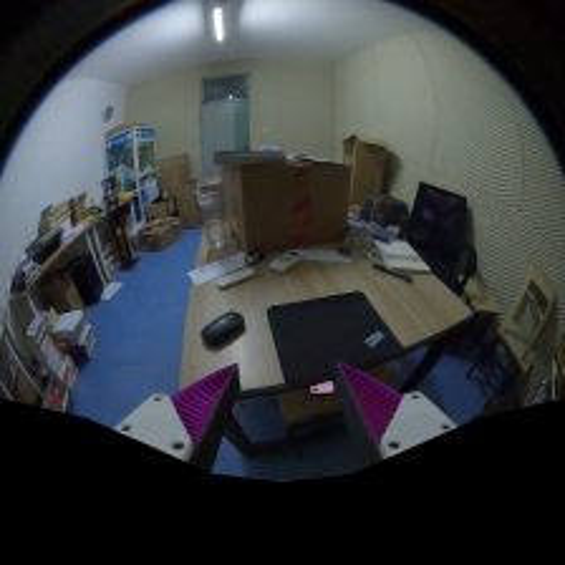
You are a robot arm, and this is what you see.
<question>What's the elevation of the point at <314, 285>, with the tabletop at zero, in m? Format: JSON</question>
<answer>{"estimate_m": 0.000}</answer>
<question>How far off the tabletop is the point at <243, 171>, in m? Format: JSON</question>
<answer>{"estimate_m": 0.290}</answer>
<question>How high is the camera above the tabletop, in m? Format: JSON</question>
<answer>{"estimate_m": 0.354}</answer>
